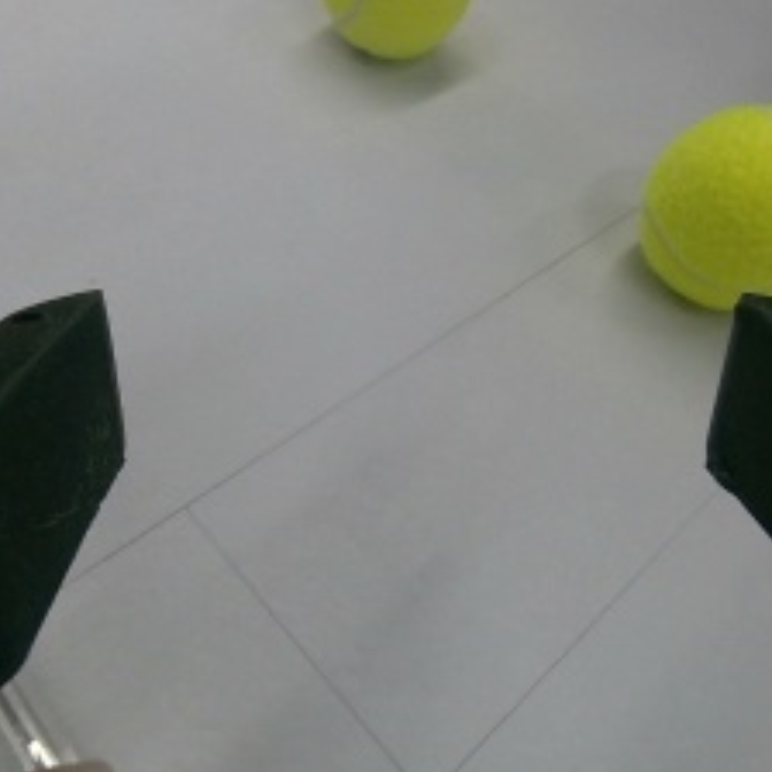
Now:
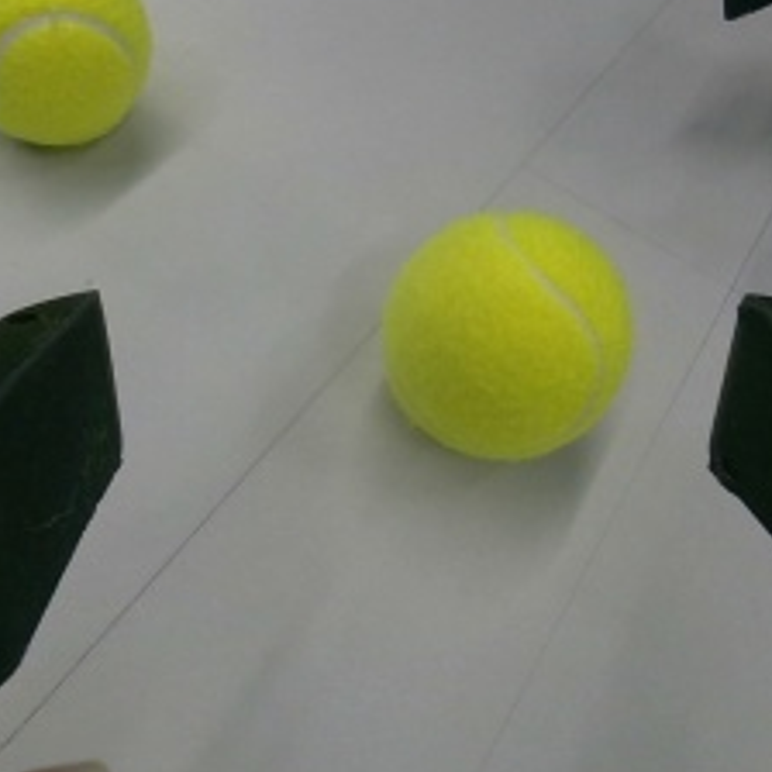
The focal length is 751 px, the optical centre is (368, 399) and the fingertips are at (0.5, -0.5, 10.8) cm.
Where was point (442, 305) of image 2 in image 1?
[709, 154]
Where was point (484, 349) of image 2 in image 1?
[741, 185]
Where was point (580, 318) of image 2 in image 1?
out of view
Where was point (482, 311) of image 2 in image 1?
[743, 156]
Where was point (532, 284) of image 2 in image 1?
out of view
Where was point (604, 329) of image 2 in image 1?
out of view
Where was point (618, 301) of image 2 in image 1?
out of view
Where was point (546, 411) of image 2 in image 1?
out of view
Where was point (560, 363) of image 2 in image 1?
out of view
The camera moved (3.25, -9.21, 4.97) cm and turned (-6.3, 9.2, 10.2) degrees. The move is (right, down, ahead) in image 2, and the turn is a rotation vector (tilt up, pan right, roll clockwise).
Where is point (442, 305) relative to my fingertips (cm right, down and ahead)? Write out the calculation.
Match in image 1: (709, 154)
Lens distortion: small
With the camera's turn undone = (709, 154) rotated by (6.3, -9.2, -10.2) degrees = (530, 29)
Parallax in y = 29 - 305 = -276 px
Pixels from centre = 29 - 399 = -370 px
Depth = (focal length · move down - pixels from centre · move ahead) / parallax = (751 · (-9.21) - (-370) · 4.97) / (-276) = (-6916.71 - (-1838.9)) / (-276) = -5077.81 / (-276) = 18.4 cm
Right of the camera = (x - centre x) · depth / focal length = (442 - 368) · 18.4 / 751 = 1.8 cm
Down from the camera = (y - centre y) · depth / focal length = (305 - 399) · 18.4 / 751 = -2.3 cm
Offset = (right, down, depth) - fingertips = (1.8, -2.3, 18.4) - (0.5, -0.5, 10.8) = (1.3, -1.8, 7.6) cm
Between the fingers? no
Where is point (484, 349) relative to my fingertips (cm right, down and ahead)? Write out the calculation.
Match in image 1: (741, 185)
Lens distortion: small
With the camera's turn undone = (741, 185) rotated by (6.3, -9.2, -10.2) degrees = (564, 57)
Parallax in y = 57 - 349 = -292 px
Pixels from centre = 57 - 399 = -342 px
Depth = (focal length · move down - pixels from centre · move ahead) / parallax = (751 · (-9.21) - (-342) · 4.97) / (-292) = (-6916.71 - (-1699.74)) / (-292) = -5216.97 / (-292) = 17.9 cm
Right of the camera = (x - centre x) · depth / focal length = (484 - 368) · 17.9 / 751 = 2.8 cm
Down from the camera = (y - centre y) · depth / focal length = (349 - 399) · 17.9 / 751 = -1.2 cm
Offset = (right, down, depth) - fingertips = (2.8, -1.2, 17.9) - (0.5, -0.5, 10.8) = (2.3, -0.7, 7.1) cm
Between the fingers? no
